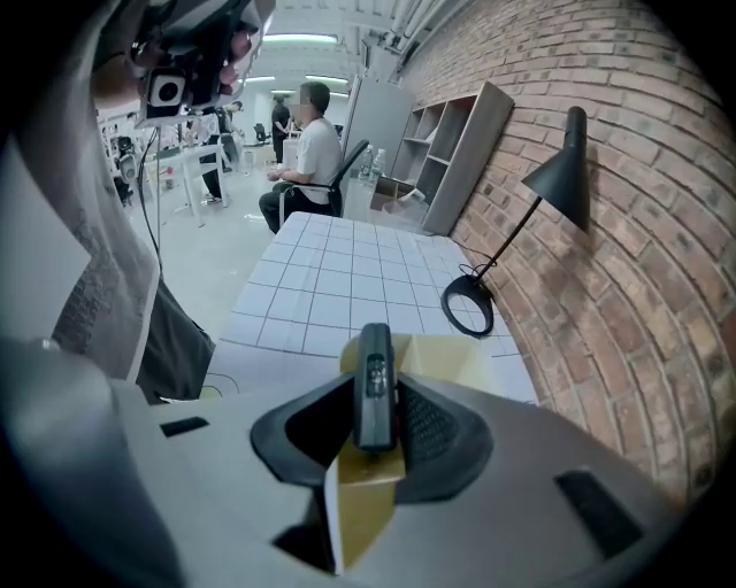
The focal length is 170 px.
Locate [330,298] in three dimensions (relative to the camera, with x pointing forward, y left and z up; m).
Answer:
(0.318, 0.075, -0.019)

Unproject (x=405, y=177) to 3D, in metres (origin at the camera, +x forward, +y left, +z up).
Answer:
(1.313, -0.295, 0.944)

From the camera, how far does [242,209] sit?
1865 mm

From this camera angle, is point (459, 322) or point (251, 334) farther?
point (459, 322)

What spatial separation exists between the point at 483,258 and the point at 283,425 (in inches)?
25.09

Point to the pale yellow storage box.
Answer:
(466, 357)

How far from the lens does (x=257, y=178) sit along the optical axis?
8.997 ft

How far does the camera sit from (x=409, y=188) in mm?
737

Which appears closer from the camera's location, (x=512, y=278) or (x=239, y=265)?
(x=512, y=278)

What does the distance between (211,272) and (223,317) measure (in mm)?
512

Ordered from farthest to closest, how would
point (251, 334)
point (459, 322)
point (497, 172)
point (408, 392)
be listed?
point (497, 172) → point (459, 322) → point (251, 334) → point (408, 392)

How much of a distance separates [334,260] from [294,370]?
25.6cm

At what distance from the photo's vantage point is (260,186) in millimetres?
2477

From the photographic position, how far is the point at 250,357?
0.205m

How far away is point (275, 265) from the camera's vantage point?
338 mm

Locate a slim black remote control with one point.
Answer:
(375, 372)

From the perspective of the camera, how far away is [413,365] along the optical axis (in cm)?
14.9

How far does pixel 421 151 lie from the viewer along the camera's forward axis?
1.042m

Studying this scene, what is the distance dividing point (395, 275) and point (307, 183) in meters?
1.009
